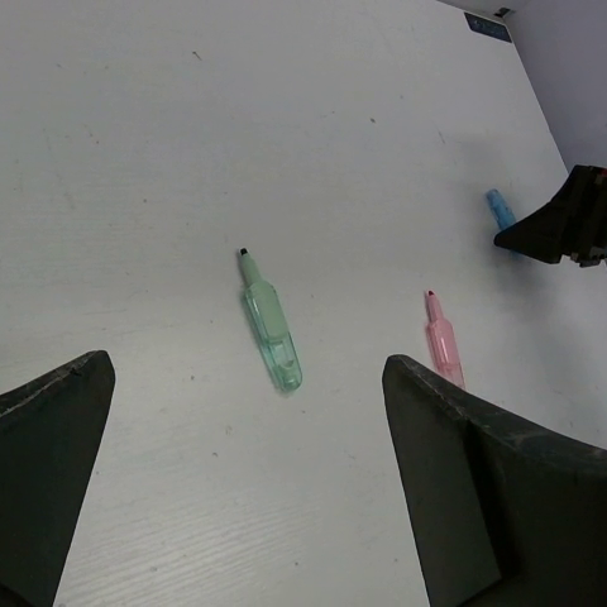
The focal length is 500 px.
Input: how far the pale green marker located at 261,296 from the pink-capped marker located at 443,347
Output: 20.0 centimeters
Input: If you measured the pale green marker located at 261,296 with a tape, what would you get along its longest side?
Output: 11.8 centimeters
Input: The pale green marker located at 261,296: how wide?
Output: 2.4 centimeters
